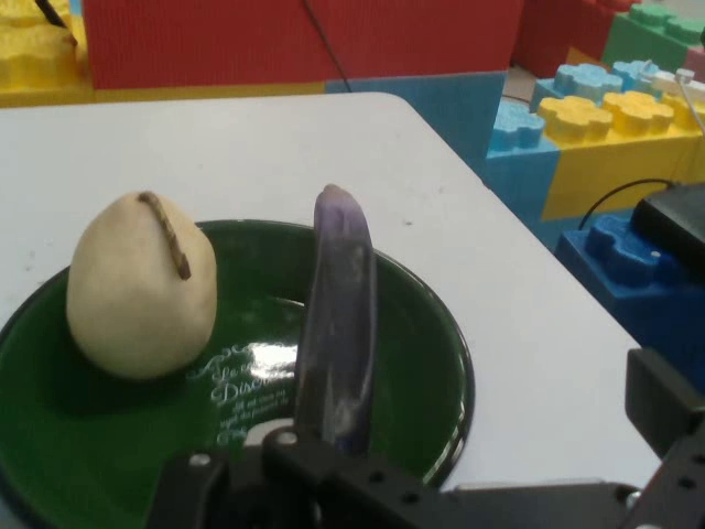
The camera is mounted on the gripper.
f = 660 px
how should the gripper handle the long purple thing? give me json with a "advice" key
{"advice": "grip it gently around the middle and lift slowly so it doesn't slip"}
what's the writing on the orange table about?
the table is white, not orange
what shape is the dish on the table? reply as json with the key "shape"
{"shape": "round"}
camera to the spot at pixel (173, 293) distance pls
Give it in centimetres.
29.9cm.
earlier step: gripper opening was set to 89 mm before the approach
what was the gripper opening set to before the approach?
the gripper opening was set to 89 mm.
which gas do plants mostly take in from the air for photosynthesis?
carbon dioxide
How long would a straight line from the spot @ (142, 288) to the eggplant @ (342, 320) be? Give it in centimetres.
Roughly 9.1cm.
